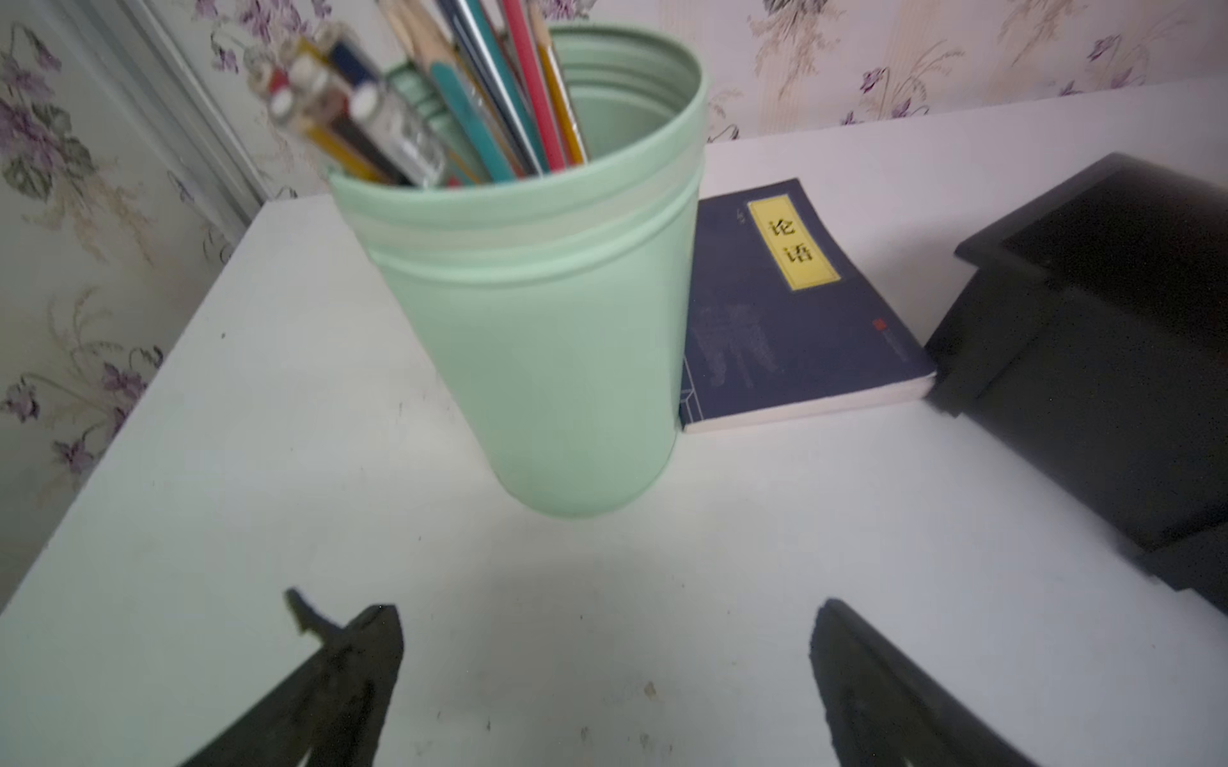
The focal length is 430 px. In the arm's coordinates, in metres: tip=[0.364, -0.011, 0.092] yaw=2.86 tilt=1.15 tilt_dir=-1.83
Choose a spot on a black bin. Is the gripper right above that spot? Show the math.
Black bin: at (1076, 347)
Where the gripper would land: (623, 675)
Offset right in the picture ≈ 0.174 m
Offset up in the picture ≈ 0.086 m
Picture right, in the arm's axes = (cos(yaw), sin(yaw)) = (cos(2.86), sin(2.86)) = (-0.961, 0.278)
Picture up, in the arm's axes = (-sin(yaw), cos(yaw)) = (-0.278, -0.961)
Move = offset right · picture right + offset up · picture up = 0.174 · (-0.961, 0.278) + 0.086 · (-0.278, -0.961) = (-0.191, -0.034) m
Target = tip + move = (0.364, -0.011) + (-0.191, -0.034) = (0.173, -0.045) m
Distance to move = √((-0.191)² + (-0.034)²) = 0.194 m
Lined up (within 0.02 m)? 0.194 ≥ 0.02, so no
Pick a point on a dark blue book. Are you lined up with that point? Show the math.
Dark blue book: at (799, 344)
Where the gripper would land: (623, 675)
Offset right in the picture ≈ 0.105 m
Offset up in the picture ≈ 0.145 m
Picture right, in the arm's axes = (cos(yaw), sin(yaw)) = (cos(2.86), sin(2.86)) = (-0.961, 0.278)
Picture up, in the arm's axes = (-sin(yaw), cos(yaw)) = (-0.278, -0.961)
Move = offset right · picture right + offset up · picture up = 0.105 · (-0.961, 0.278) + 0.145 · (-0.278, -0.961) = (-0.141, -0.110) m
Target = tip + move = (0.364, -0.011) + (-0.141, -0.110) = (0.223, -0.121) m
Distance to move = √((-0.141)² + (-0.110)²) = 0.179 m
Lined up (within 0.02 m)? 0.179 ≥ 0.02, so no
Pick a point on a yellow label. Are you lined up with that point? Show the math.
Yellow label: at (803, 264)
Where the gripper would land: (623, 675)
Offset right in the picture ≈ 0.125 m
Offset up in the picture ≈ 0.209 m
Picture right, in the arm's axes = (cos(yaw), sin(yaw)) = (cos(2.86), sin(2.86)) = (-0.961, 0.278)
Picture up, in the arm's axes = (-sin(yaw), cos(yaw)) = (-0.278, -0.961)
Move = offset right · picture right + offset up · picture up = 0.125 · (-0.961, 0.278) + 0.209 · (-0.278, -0.961) = (-0.178, -0.166) m
Target = tip + move = (0.364, -0.011) + (-0.178, -0.166) = (0.186, -0.177) m
Distance to move = √((-0.178)² + (-0.166)²) = 0.243 m
Lined up (within 0.02 m)? 0.243 ≥ 0.02, so no
